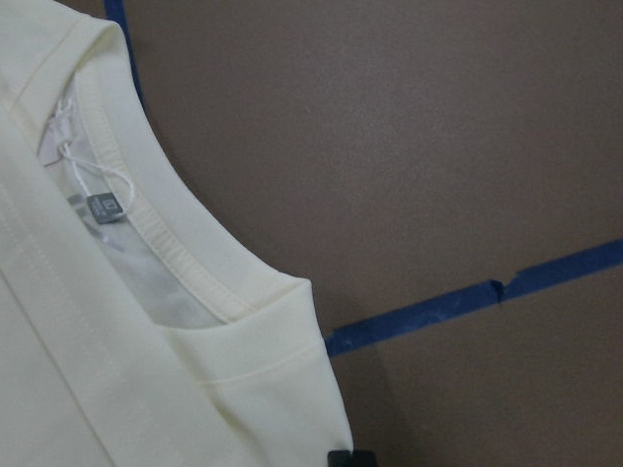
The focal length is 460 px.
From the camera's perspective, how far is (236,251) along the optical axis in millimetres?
195

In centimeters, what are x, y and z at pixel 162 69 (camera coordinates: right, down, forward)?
(-7.7, -8.5, 23.5)

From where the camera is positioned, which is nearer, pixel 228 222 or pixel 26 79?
pixel 228 222

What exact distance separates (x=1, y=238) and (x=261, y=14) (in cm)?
16.7

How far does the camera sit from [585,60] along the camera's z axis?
0.746 feet

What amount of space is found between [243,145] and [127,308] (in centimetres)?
9.0

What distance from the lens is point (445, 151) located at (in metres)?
0.213

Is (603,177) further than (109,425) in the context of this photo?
Yes

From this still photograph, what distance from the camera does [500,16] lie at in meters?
0.239

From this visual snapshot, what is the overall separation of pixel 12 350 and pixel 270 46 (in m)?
0.182

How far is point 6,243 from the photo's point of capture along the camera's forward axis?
193 mm

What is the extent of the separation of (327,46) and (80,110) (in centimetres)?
12.7

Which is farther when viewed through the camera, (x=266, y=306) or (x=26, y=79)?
(x=26, y=79)

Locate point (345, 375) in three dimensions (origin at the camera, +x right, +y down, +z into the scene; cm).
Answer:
(1.3, 5.6, 17.9)

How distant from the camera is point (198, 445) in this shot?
0.539 feet

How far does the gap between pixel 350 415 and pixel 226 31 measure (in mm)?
198

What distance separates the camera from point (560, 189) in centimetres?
20.4

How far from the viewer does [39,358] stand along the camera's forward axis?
179 millimetres

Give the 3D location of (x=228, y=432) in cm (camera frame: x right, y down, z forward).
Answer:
(-3.0, 7.3, 16.6)

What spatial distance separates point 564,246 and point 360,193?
3.53 inches

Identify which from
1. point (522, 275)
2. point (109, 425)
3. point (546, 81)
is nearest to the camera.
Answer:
point (109, 425)

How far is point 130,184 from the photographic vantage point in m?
0.207

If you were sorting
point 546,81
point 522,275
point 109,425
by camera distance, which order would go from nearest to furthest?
point 109,425, point 522,275, point 546,81
